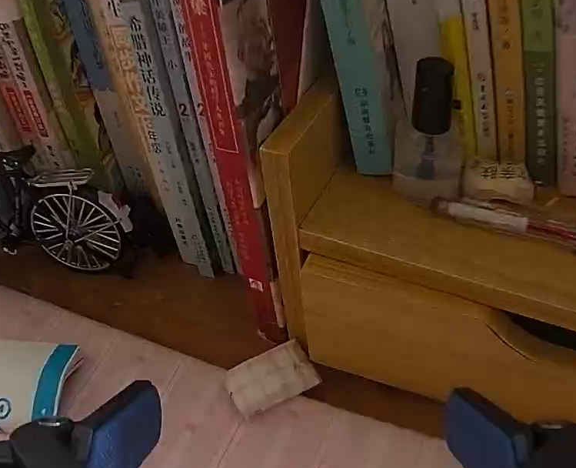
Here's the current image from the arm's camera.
[request] Between the point at x=32, y=377 and the point at x=298, y=239, what's the distance (cm)? Answer in a sentence.
[reply] The distance separating the point at x=32, y=377 and the point at x=298, y=239 is roughly 16.6 centimeters.
[request] Depth estimate for the point at x=118, y=345, please. In cm, please. Answer in a sentence.
[reply] From the lens, the point at x=118, y=345 is about 30.5 centimeters away.
[request] Camera distance of the point at x=474, y=21 (cm)? Answer in a sentence.
[reply] From the lens, the point at x=474, y=21 is about 20.4 centimeters away.
[request] Assess if the point at x=65, y=268 is at a larger distance from the camera than the point at x=298, y=239.
[reply] Yes.
[request] Find the depth of the point at x=268, y=349. In cm, please. Tell me briefly.
[reply] The point at x=268, y=349 sits 30.2 centimeters from the camera.
[request] Check which of the point at x=330, y=96 and the point at x=32, y=377 is farther from the camera. Answer in a sentence.
[reply] For the point at x=330, y=96 versus the point at x=32, y=377, the deeper object is the point at x=32, y=377.
[request] How far from the point at x=330, y=96 is the point at x=474, y=21 (cm)? Answer in a sentence.
[reply] The real-world distance between the point at x=474, y=21 and the point at x=330, y=96 is approximately 6.6 centimeters.
